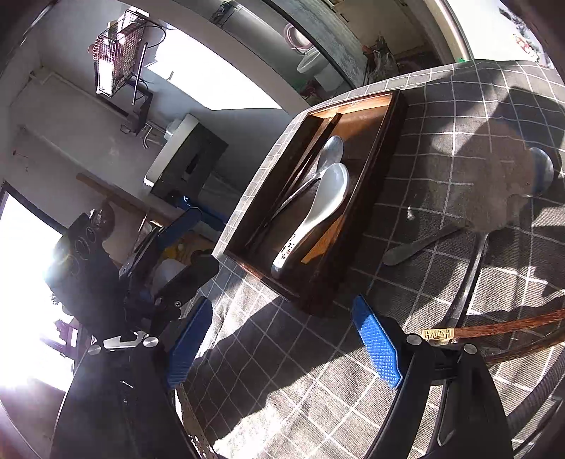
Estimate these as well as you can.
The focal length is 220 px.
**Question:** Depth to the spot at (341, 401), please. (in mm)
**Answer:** About 125 mm from the camera.

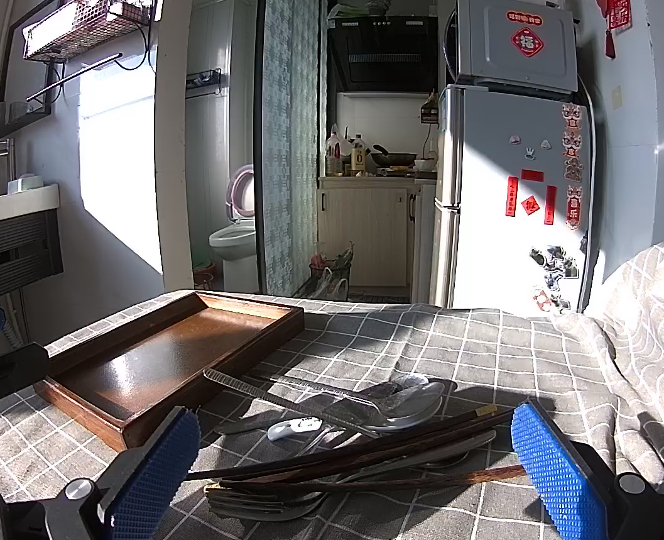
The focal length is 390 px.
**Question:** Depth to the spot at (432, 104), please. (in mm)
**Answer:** About 2146 mm from the camera.

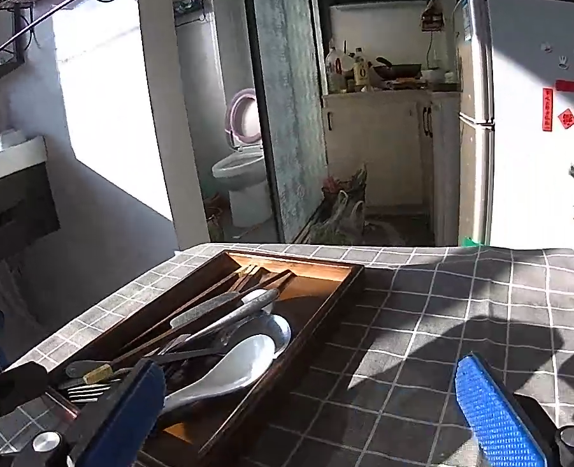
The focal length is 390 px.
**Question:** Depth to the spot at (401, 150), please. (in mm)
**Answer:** About 2108 mm from the camera.

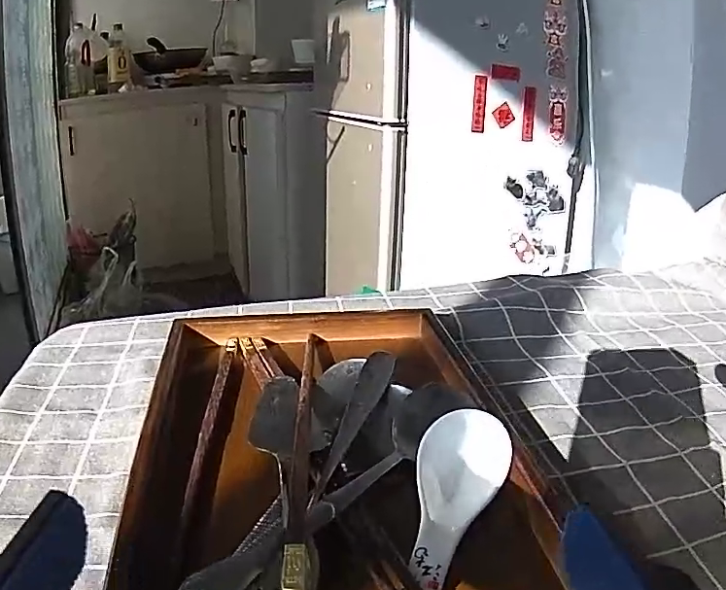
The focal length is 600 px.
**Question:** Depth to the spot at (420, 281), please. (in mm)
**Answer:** About 1049 mm from the camera.

